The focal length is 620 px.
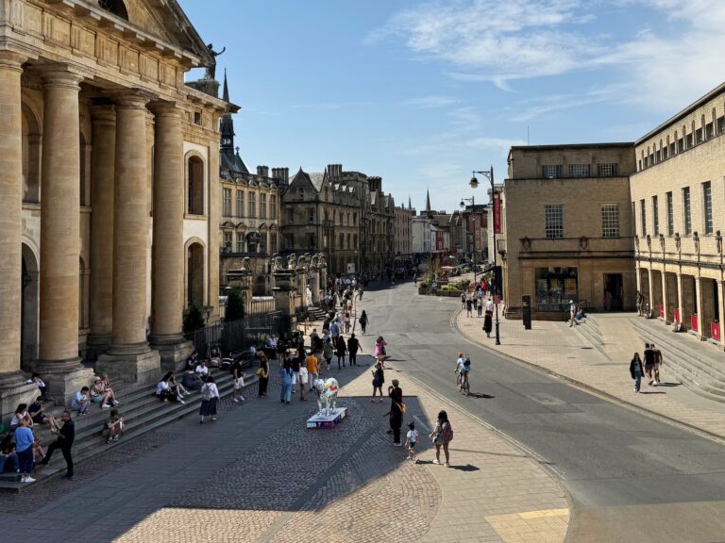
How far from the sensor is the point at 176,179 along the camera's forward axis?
24713 millimetres

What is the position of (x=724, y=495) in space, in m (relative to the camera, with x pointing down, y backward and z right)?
(4.56, -12.20, 7.36)

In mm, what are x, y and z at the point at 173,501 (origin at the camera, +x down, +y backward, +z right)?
(4776, -13258, -3893)

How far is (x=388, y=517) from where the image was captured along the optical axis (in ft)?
39.4

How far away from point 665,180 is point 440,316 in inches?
856

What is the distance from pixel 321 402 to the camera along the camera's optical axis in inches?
771

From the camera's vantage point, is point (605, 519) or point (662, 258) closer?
point (605, 519)

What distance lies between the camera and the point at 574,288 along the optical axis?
145 ft

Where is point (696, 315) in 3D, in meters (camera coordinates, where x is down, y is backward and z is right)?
(2.27, -31.08, 17.22)

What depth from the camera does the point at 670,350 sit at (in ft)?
89.8

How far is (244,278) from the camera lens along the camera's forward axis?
4350 cm

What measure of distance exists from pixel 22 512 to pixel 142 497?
2.23m

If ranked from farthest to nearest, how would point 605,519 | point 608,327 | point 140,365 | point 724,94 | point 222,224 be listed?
point 222,224, point 608,327, point 724,94, point 140,365, point 605,519

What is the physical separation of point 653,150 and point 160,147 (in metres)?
31.2

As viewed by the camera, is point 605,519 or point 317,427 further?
point 317,427

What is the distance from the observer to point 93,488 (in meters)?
14.3

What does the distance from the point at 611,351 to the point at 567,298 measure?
14858mm

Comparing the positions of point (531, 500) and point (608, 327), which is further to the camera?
point (608, 327)

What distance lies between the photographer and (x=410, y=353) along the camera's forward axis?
33.0 metres

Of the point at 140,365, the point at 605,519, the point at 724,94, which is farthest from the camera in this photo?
the point at 724,94

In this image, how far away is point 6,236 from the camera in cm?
1709

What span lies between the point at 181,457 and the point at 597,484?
33.3 ft

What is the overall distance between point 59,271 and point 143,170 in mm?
5349
